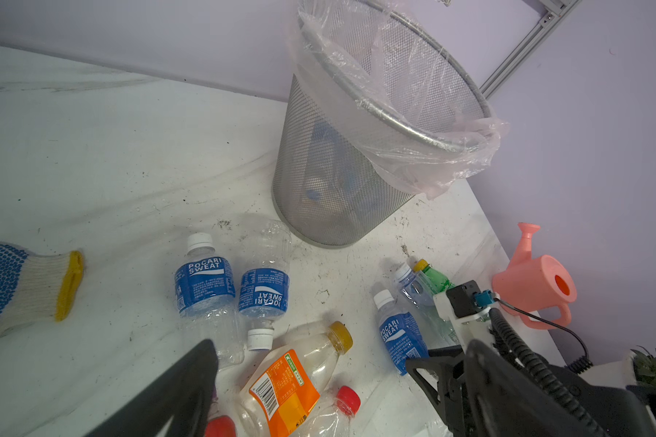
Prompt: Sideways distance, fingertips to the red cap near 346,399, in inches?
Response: Right 0.2 in.

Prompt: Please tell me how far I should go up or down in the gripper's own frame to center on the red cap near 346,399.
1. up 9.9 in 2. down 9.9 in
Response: 2

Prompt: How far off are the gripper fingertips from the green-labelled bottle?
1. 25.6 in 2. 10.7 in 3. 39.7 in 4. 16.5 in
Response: 4

